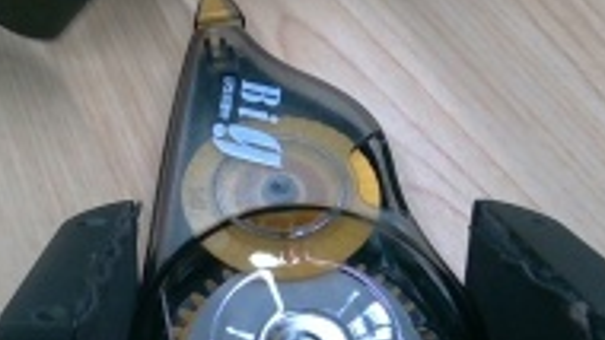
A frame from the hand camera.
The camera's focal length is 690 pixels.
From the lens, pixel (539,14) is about 15.0 cm away.
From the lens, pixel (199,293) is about 8.5 cm away.
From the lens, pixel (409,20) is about 14.8 cm away.
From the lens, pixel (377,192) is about 9.6 cm away.
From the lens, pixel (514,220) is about 8.5 cm away.
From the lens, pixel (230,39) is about 11.5 cm away.
